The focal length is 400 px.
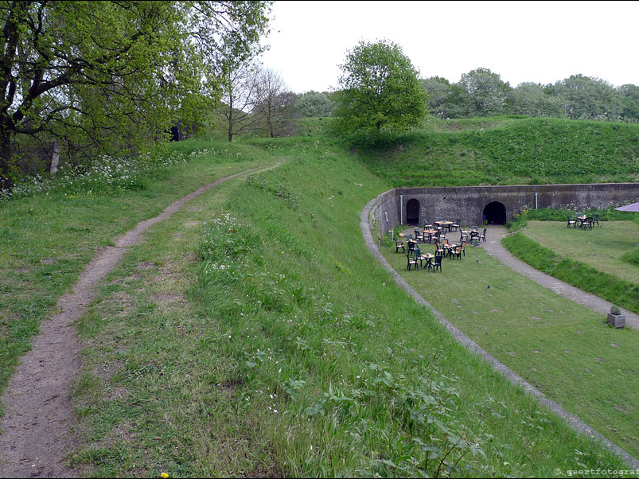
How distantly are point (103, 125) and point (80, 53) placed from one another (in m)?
2.17

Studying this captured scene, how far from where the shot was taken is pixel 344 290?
342 inches

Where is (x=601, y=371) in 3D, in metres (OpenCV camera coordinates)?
(5.20, 2.43, 7.24)

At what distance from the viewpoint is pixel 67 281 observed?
559 centimetres

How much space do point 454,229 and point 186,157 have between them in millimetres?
17460

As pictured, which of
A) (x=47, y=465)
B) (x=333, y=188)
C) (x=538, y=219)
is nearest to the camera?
(x=47, y=465)

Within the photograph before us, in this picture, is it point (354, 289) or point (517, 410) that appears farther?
point (354, 289)

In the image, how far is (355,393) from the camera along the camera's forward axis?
3.89 m

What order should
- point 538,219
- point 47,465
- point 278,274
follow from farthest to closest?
point 538,219 > point 278,274 > point 47,465

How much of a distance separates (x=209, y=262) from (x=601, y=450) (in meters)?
5.67

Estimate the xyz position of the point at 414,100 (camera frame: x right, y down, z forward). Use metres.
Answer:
(7.41, -10.86, 30.93)

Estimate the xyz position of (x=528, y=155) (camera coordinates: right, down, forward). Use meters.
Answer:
(15.87, -6.36, 29.87)

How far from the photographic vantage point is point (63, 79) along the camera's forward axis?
9157 mm

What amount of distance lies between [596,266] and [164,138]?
11.6 metres

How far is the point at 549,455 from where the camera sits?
391cm

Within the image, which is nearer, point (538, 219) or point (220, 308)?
point (220, 308)

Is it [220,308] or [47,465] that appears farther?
[220,308]

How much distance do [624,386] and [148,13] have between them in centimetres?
1158

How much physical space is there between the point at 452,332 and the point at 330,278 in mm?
2844

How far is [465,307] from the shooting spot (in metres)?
11.8

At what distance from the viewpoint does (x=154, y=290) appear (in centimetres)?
556

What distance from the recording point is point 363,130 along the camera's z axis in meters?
32.6

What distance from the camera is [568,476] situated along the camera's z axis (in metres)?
2.73
